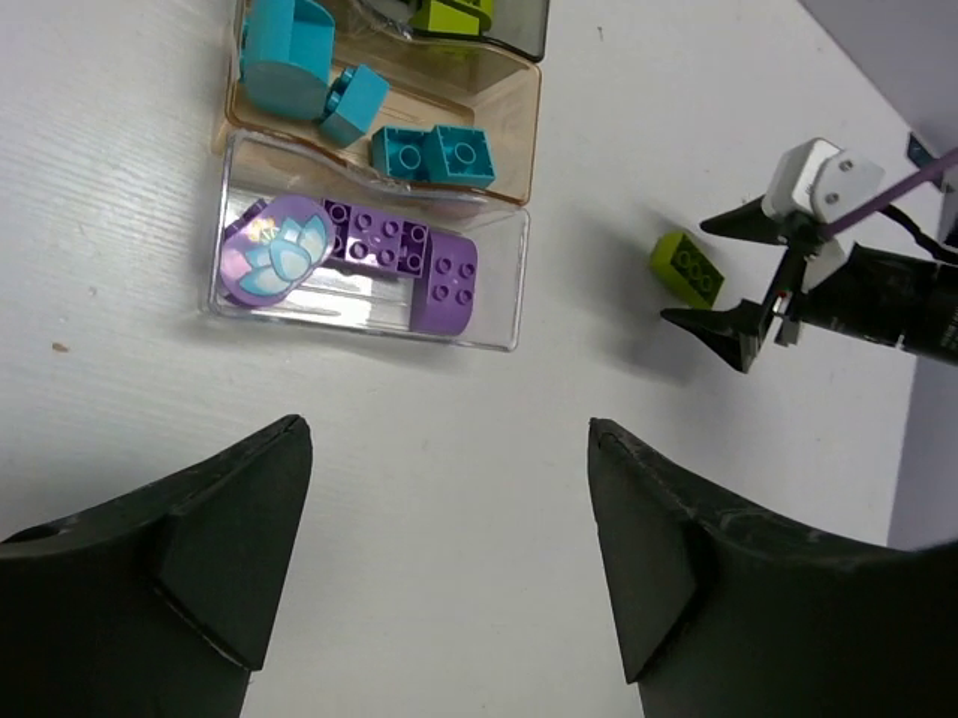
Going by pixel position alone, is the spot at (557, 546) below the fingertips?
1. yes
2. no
1. yes

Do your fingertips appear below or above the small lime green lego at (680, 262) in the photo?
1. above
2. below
2. below

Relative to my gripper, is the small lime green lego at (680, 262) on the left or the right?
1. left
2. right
2. right

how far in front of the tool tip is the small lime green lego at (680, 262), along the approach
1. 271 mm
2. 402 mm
1. 271 mm

